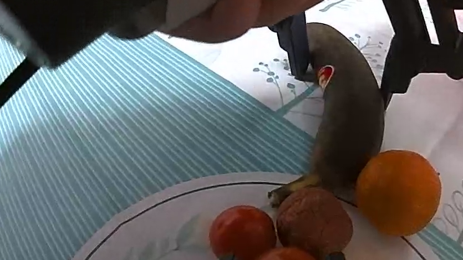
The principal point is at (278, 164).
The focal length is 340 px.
Determine the vector, in mm, from the camera's origin to the tangerine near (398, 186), with components along x right, y down, z forward.
(49, 5, 135)
